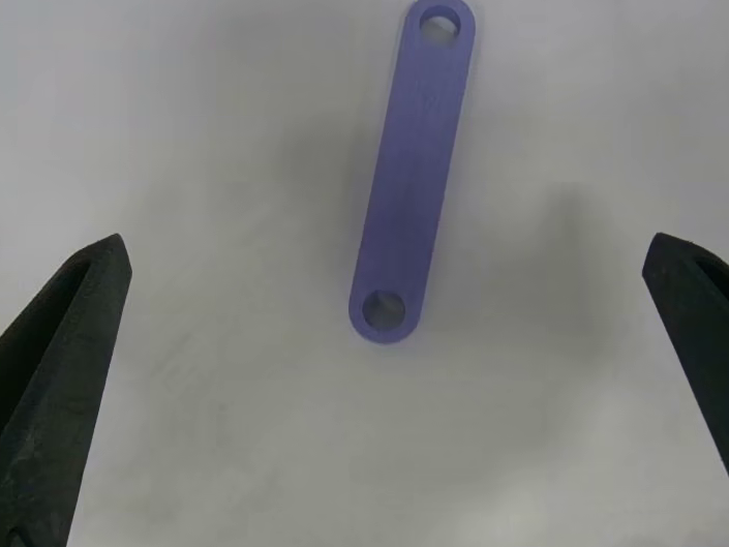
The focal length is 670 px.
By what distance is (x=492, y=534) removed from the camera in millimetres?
167

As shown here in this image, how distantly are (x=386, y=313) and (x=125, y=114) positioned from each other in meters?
0.086

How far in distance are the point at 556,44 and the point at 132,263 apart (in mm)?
123

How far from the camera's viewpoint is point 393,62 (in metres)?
0.173

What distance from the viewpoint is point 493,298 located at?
0.169 m

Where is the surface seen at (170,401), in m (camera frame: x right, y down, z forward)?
(-0.050, 0.033, 0.169)

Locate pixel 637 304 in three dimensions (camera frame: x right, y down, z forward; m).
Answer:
(0.068, 0.008, 0.169)

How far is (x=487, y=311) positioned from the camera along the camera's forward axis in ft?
0.555

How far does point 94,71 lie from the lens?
0.572 feet

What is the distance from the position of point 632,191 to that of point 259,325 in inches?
3.95

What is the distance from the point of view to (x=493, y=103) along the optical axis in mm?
172

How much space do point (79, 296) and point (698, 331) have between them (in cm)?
9.5

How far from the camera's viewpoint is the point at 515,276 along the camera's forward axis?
0.170 metres

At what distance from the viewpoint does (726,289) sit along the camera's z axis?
103 mm

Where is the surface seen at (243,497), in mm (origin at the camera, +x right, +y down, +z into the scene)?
(-31, 57, 168)

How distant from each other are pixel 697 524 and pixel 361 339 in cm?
9.5

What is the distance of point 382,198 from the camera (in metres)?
0.164

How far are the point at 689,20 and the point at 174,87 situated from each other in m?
0.133
